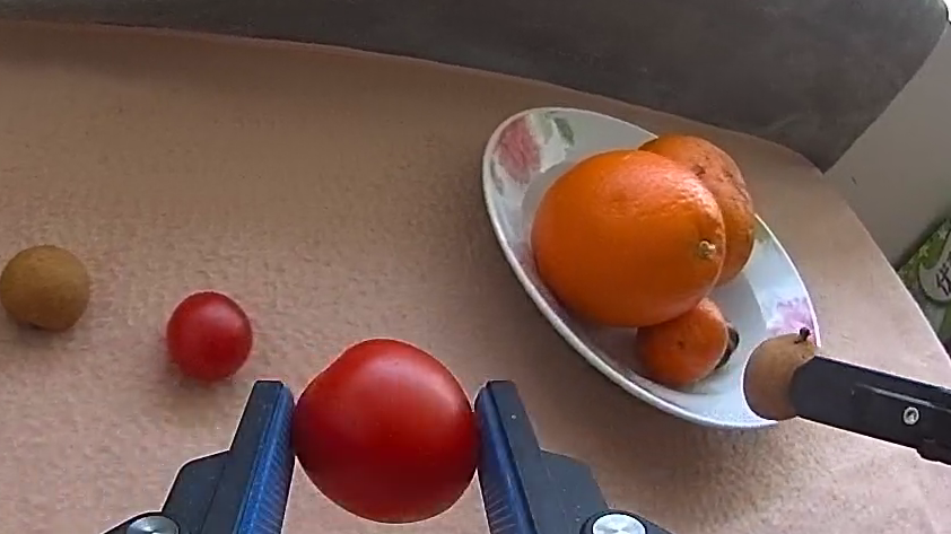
Which vertical edge of the frame is not the closest one to the tan longan, right or left? Format: JSON

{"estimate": "right"}

Suppose the red tomato at 386,430 were placed in the small tomato at 209,335's spot. Would it appear larger in the camera image than it does now? Format: JSON

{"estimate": "no"}

Hauling the red tomato at 386,430 over to the tan longan, which side of the red tomato at 386,430 is the trailing side, left or right? Format: JSON

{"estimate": "right"}

Imagine walking toward the camera from a point far beyond both objects along its line of sight. Which would you reach first, the red tomato at 386,430 or the tan longan? Format: JSON

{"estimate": "the tan longan"}

If you slide a sheet of paper up over the printed photo from its bottom edge, which of the red tomato at 386,430 or the tan longan gets hidden first? Format: JSON

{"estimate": "the red tomato"}

